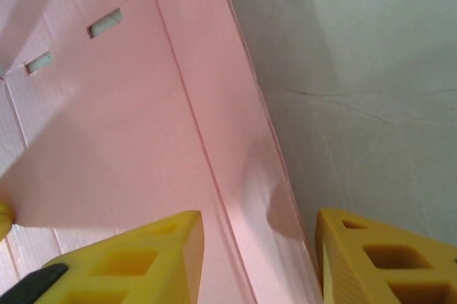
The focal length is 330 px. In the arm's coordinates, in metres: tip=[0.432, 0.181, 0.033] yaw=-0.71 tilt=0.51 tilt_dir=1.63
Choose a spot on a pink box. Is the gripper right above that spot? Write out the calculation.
Pink box: pixel (141, 125)
Where the gripper would land: (271, 212)
Offset right in the image ≈ -0.056 m
Offset up in the image ≈ 0.023 m
Image right, in the arm's axes = (cos(yaw), sin(yaw)) = (cos(-0.71), sin(-0.71)) = (0.758, -0.652)
Image up, in the arm's axes = (-sin(yaw), cos(yaw)) = (0.652, 0.758)
Move = offset right × image right + offset up × image up = -0.056 × (0.758, -0.652) + 0.023 × (0.652, 0.758) = (-0.027, 0.054) m
Goal = tip + move = (0.432, 0.181) + (-0.027, 0.054) = (0.405, 0.235) m
Distance to move = √((-0.027)² + 0.054²) = 0.060 m
Lined up (within 0.02 m)? 0.060 ≥ 0.02, so no
